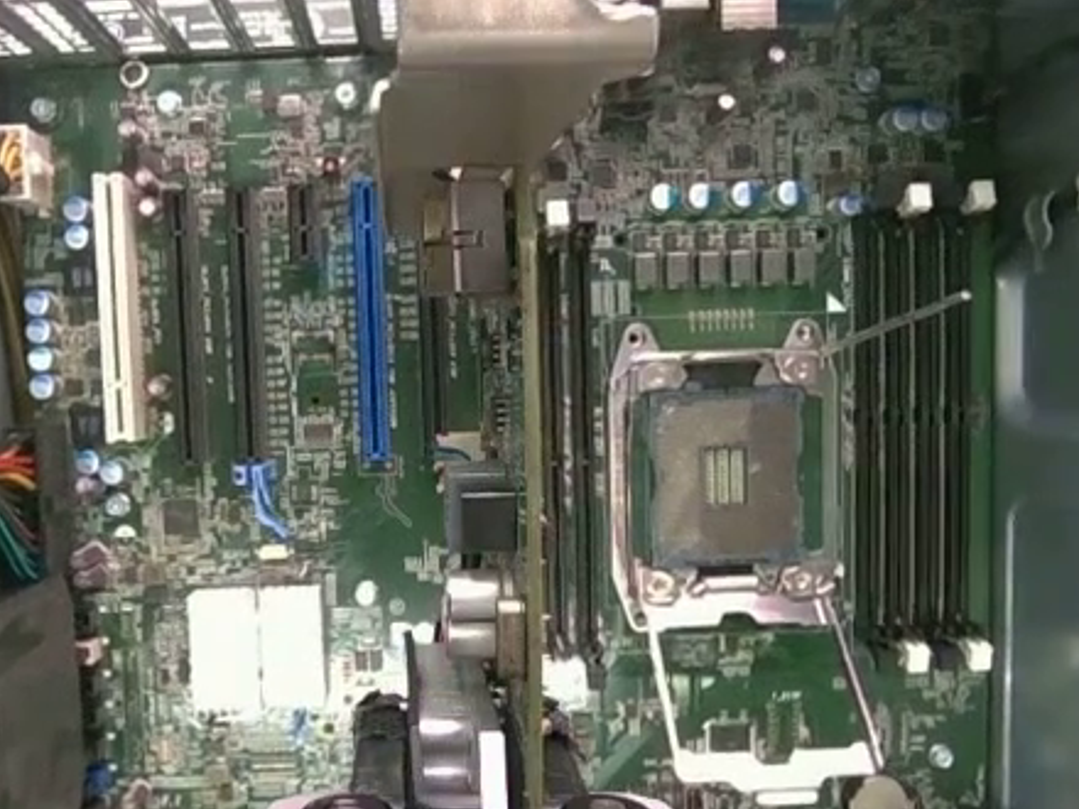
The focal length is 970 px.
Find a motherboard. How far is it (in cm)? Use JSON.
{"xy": [763, 280], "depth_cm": 31.4}
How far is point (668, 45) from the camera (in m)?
0.312
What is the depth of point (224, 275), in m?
0.319
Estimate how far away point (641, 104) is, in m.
0.308
